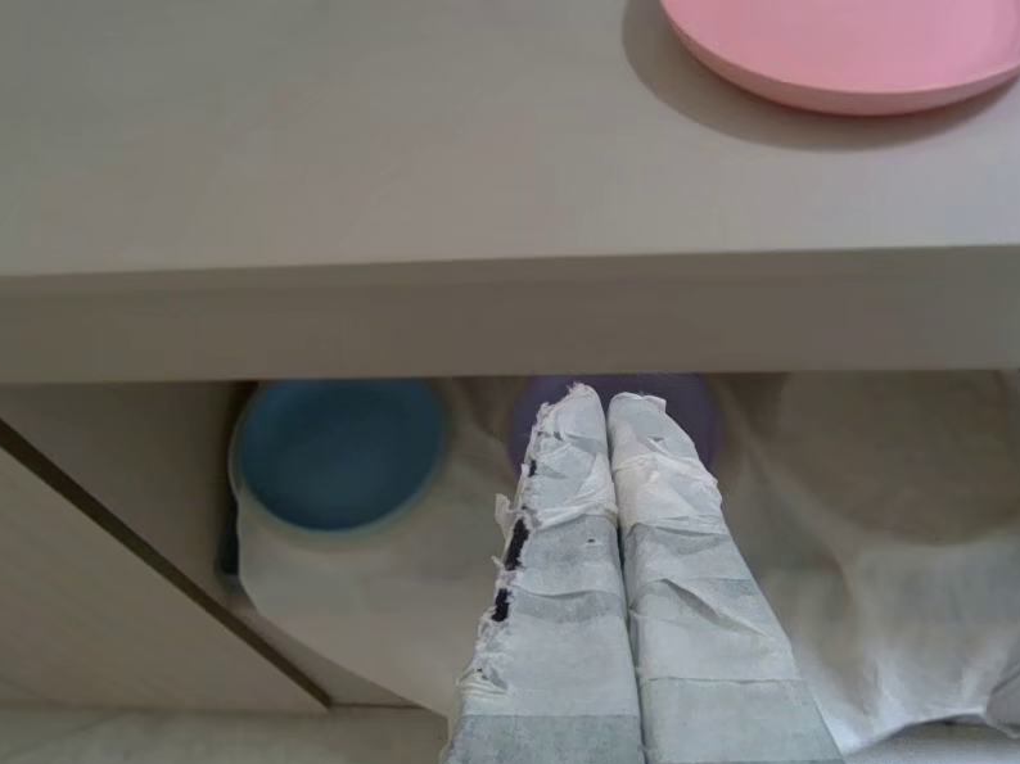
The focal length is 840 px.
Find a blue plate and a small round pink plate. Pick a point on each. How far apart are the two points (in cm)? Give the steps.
Blue plate: at (337, 438), depth ~ 83.6 cm
Small round pink plate: at (834, 55), depth ~ 41.0 cm
Gap across the image ~ 38.6 cm
Depth gap = 83.6 - 41.0 = 42.6 cm
Total distance = sqrt(gap across the image**2 + depth gap**2) = sqrt(38.6**2 + 42.6**2) = 57.5 cm
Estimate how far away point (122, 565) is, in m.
0.683
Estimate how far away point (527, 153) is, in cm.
39.6
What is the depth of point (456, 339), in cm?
41.9
